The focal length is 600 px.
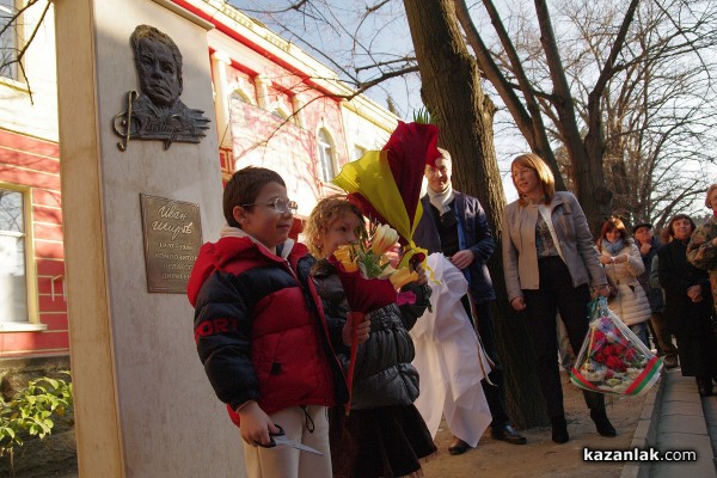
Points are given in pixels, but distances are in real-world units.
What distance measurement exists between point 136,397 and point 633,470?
258 cm

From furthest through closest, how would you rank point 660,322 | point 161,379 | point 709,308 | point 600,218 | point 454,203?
point 600,218 → point 660,322 → point 709,308 → point 454,203 → point 161,379

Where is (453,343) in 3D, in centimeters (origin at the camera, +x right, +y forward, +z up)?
(62, 390, -68)

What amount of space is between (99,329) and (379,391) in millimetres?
1535

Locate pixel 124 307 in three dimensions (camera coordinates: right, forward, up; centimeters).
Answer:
(-126, 321, -37)

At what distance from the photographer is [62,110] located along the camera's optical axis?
3.57 meters

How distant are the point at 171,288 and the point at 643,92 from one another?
16964 millimetres

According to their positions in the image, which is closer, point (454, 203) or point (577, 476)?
point (577, 476)

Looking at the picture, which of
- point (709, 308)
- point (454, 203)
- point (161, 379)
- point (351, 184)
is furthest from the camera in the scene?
point (709, 308)

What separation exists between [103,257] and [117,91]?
103cm

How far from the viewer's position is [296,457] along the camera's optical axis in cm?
216

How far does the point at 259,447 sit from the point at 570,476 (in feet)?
6.05

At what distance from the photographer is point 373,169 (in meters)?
2.71

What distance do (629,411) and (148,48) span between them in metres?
4.48

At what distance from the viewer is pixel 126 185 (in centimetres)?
341

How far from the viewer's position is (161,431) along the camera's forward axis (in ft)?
10.5

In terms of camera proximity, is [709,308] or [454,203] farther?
[709,308]

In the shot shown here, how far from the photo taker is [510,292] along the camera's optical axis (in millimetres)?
4246

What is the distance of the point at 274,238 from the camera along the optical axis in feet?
7.67

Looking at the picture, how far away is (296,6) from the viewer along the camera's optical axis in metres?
7.77

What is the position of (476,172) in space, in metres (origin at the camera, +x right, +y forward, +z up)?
(0.98, 4.96, 0.55)

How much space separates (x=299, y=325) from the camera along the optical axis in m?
2.20

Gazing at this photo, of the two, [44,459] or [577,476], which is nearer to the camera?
[577,476]
